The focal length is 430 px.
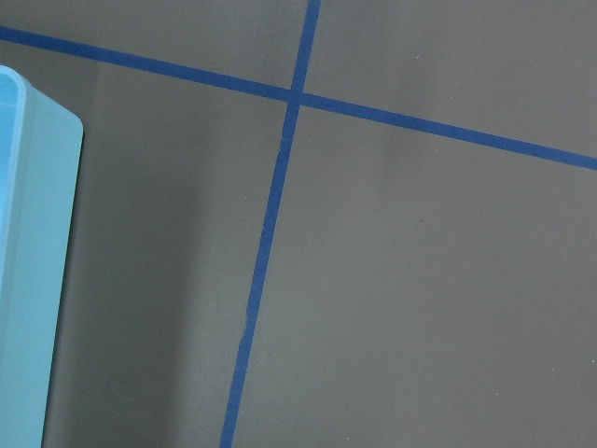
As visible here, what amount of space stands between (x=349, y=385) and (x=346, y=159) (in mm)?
198

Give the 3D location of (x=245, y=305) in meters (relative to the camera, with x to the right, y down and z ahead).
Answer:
(-0.045, 0.070, 0.365)

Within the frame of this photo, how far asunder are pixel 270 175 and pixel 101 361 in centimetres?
20.9

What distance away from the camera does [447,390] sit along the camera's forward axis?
1.272 ft

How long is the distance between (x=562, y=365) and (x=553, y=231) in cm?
12.6

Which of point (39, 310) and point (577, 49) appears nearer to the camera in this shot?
point (39, 310)

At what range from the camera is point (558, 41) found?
0.37m

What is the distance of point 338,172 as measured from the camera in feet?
1.19

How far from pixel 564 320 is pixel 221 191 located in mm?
331

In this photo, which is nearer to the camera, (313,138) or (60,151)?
(60,151)

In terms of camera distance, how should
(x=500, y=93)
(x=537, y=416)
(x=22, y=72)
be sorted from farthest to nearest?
1. (x=537, y=416)
2. (x=500, y=93)
3. (x=22, y=72)

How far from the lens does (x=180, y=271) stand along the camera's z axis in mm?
357

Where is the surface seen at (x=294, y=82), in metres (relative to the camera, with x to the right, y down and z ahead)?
(-0.004, -0.115, 0.355)

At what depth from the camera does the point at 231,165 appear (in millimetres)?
355

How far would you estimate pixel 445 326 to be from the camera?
38.3cm

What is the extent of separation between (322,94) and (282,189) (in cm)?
8.5

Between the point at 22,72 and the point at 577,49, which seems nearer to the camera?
the point at 22,72

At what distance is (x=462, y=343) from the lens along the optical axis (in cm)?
38.6

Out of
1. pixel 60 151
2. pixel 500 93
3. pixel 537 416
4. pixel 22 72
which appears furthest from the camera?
pixel 537 416

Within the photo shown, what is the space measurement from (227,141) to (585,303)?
0.35 m

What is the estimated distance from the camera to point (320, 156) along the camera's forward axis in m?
0.36

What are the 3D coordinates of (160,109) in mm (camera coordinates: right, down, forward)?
(-111, -91, 346)

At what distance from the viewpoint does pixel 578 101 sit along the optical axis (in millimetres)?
380
